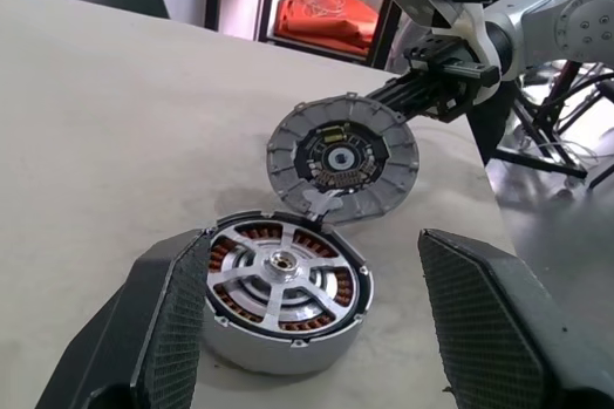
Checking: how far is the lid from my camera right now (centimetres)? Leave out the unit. 26.1
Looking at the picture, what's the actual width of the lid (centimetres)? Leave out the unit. 8.3
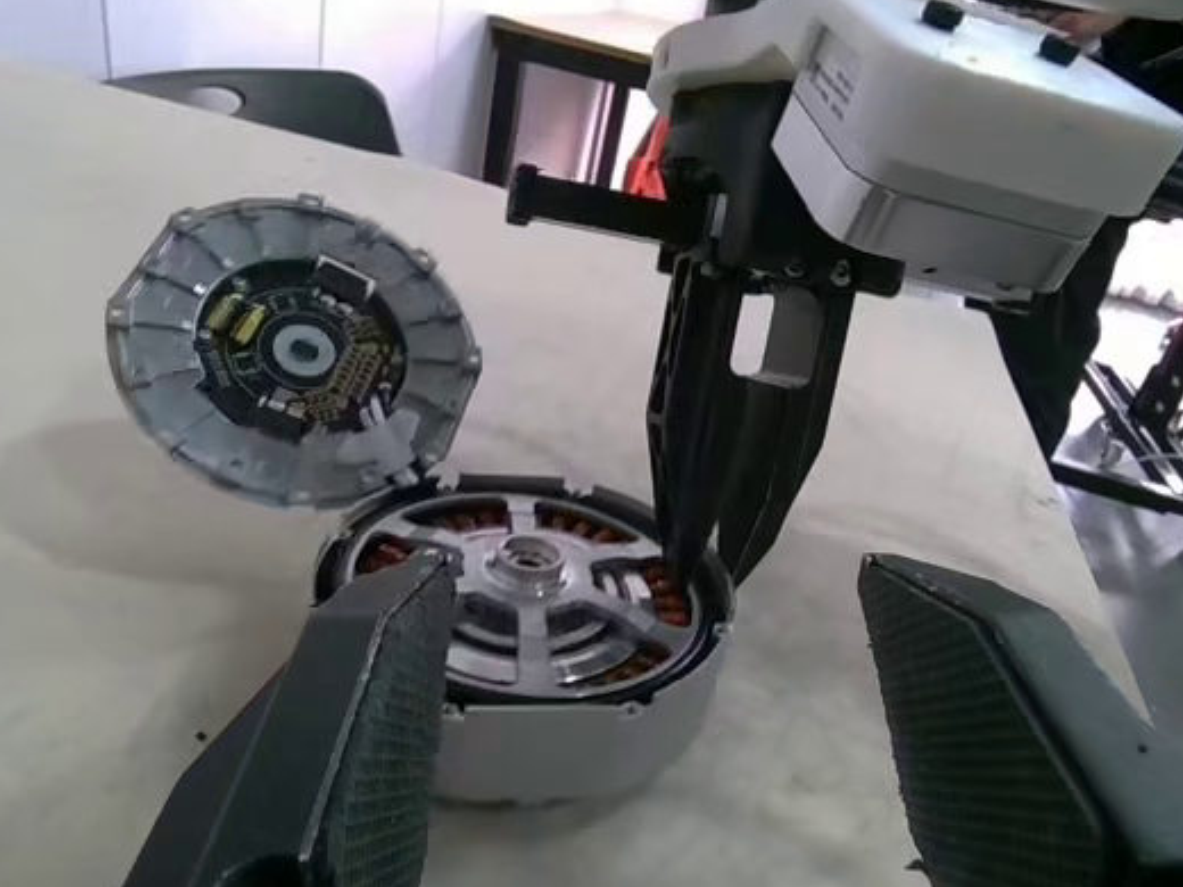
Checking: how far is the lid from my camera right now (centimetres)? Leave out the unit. 20.4
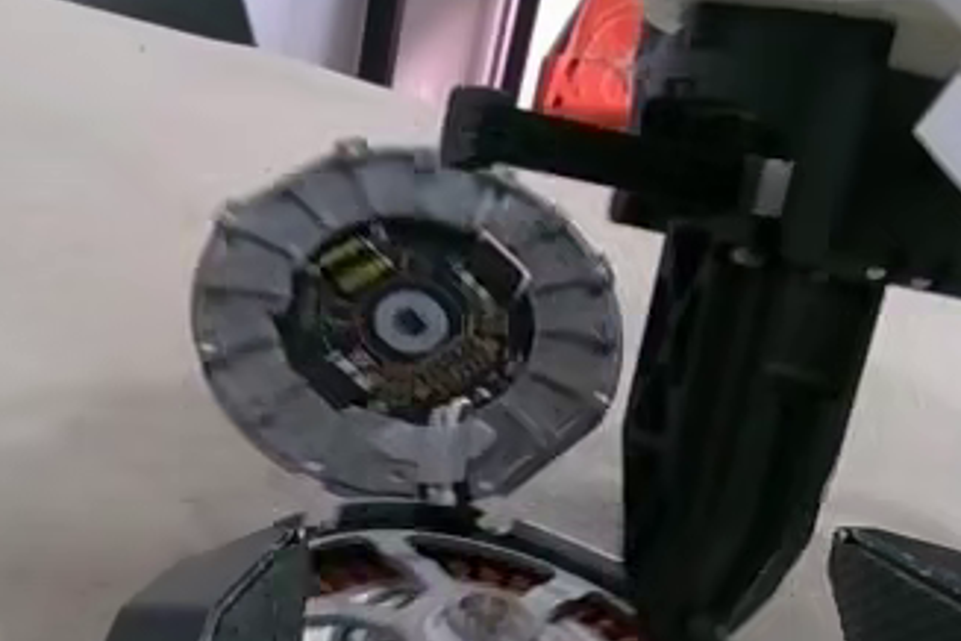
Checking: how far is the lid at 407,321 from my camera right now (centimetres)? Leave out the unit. 21.1
